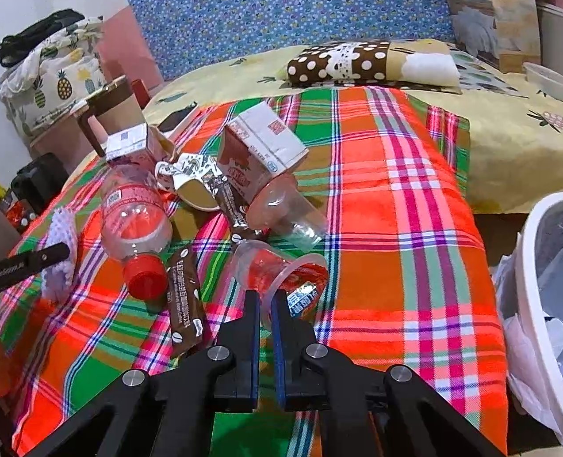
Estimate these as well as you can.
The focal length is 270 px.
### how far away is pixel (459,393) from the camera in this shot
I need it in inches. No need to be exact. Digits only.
4

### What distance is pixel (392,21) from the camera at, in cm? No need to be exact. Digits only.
96

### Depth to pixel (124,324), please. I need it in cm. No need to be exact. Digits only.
17

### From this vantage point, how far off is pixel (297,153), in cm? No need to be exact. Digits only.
18

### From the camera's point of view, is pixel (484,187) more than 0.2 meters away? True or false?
true

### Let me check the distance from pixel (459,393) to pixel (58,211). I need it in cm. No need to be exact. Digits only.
38

